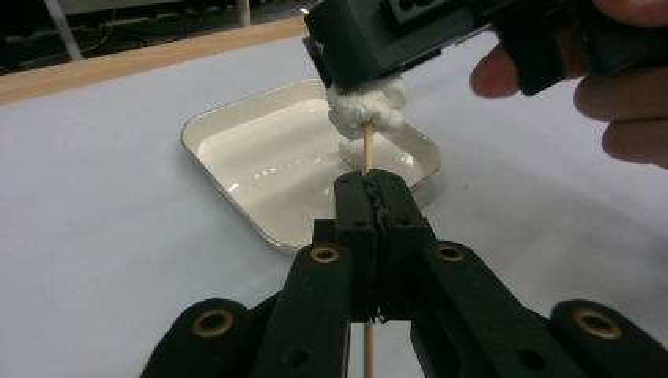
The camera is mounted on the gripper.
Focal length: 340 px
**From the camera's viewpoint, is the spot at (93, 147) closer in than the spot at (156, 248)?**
no

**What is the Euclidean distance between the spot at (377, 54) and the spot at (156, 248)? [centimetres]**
16.9 cm

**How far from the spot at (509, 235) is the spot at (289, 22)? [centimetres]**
42.9 cm

